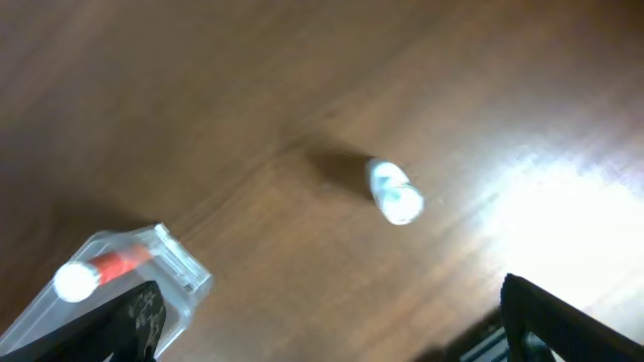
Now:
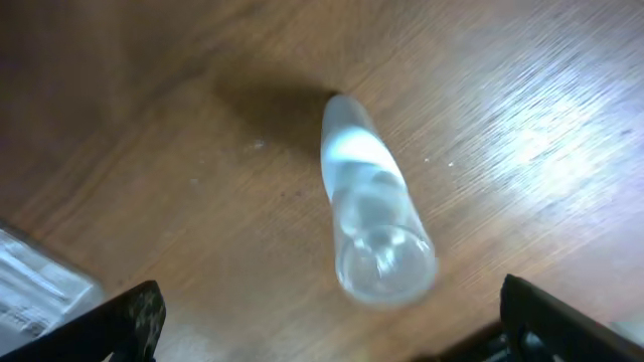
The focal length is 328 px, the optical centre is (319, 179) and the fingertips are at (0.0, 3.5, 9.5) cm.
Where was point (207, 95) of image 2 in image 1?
[301, 157]
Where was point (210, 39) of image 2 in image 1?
[308, 129]
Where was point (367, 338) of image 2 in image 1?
[392, 329]
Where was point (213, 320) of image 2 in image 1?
[281, 314]
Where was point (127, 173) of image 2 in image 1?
[249, 200]
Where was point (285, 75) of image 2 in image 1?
[347, 148]
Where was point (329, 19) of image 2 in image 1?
[373, 120]
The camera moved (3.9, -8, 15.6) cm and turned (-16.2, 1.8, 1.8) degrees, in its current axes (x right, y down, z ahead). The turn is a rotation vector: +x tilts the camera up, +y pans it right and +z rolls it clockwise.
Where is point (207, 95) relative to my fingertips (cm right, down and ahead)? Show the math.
Same point in image 1: (301, 157)
Lens distortion: small
Corrected for the turn = (301, 157) rotated by (16.2, -1.8, -1.8) degrees = (287, 60)
Disparity in x = 287 - 207 = 80 px
Pixels from centre = 287 - 319 = -32 px
Depth = (focal length · move right - pixels from centre · move ahead) / disparity = (328 · 3.9 - (-32) · 15.6) / 80 = (1279.2 - (-499.2)) / 80 = 1778.4 / 80 = 22.2 cm
Right of the camera = (x - centre x) · depth / focal length = (207 - 319) · 22.2 / 328 = -7.6 cm
Down from the camera = (y - centre y) · depth / focal length = (95 - 179) · 22.2 / 328 = -5.7 cm
From the fingertips = (right, down, depth) - fingertips = (-7.6, -5.7, 22.2) - (0.0, 3.5, 9.5) = (-7.6, -9.2, 12.7) cm
If I closed now, would that point be between the fingertips? no
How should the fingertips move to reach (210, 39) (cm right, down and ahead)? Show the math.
Same point in image 1: (308, 129)
Lens distortion: small
Corrected for the turn = (308, 129) rotated by (16.2, -1.8, -1.8) degrees = (293, 27)
Disparity in x = 293 - 210 = 83 px
Pixels from centre = 293 - 319 = -26 px
Depth = (focal length · move right - pixels from centre · move ahead) / disparity = (328 · 3.9 - (-26) · 15.6) / 83 = (1279.2 - (-405.6)) / 83 = 1684.8 / 83 = 20.3 cm
Right of the camera = (x - centre x) · depth / focal length = (210 - 319) · 20.3 / 328 = -6.7 cm
Down from the camera = (y - centre y) · depth / focal length = (39 - 179) · 20.3 / 328 = -8.7 cm
From the fingertips = (right, down, depth) - fingertips = (-6.7, -8.7, 20.3) - (0.0, 3.5, 9.5) = (-6.7, -12.2, 10.8) cm
If I closed now, would that point be between the fingertips? no
